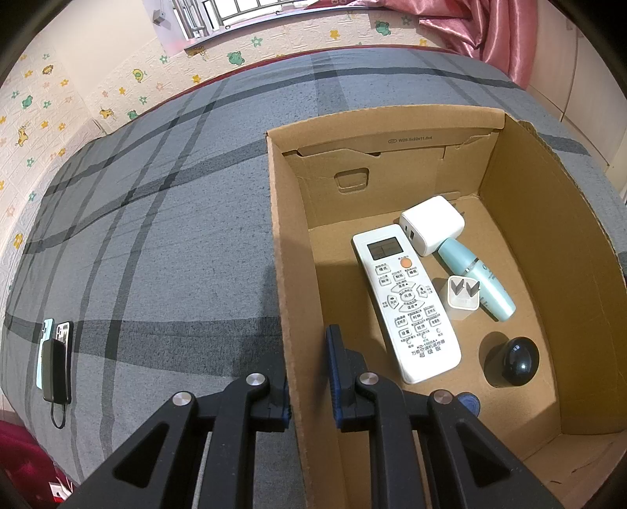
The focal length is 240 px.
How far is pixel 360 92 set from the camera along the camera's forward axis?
372mm

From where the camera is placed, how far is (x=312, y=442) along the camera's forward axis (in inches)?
2.87

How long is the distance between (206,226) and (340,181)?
174mm

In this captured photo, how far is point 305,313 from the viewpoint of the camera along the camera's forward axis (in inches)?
4.29

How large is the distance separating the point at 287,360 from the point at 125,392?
25.3cm

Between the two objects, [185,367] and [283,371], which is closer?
[283,371]

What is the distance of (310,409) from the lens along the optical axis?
82 millimetres

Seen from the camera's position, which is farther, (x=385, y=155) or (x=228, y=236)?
(x=228, y=236)

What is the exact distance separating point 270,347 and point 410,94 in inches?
19.56

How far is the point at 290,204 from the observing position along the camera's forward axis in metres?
0.141

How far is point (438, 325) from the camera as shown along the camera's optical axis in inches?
5.91

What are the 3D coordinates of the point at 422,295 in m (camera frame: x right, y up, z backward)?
(0.084, -0.018, -0.166)

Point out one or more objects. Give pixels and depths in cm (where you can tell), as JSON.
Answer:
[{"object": "grey plaid bed cover", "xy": [157, 235], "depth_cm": 29.3}, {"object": "small plug adapter", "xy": [464, 298], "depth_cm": 15.0}, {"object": "teal bottle", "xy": [493, 291], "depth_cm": 15.0}, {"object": "white remote control", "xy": [406, 302], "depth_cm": 16.7}, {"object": "open cardboard box", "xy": [521, 219]}, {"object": "power bank", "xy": [57, 368]}]

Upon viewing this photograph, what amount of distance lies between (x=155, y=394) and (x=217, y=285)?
0.136m

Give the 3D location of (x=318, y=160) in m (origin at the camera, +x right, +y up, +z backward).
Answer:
(0.007, 0.086, -0.174)

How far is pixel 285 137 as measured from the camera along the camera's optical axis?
0.151 m

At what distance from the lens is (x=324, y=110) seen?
13.92 inches

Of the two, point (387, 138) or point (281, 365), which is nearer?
point (281, 365)
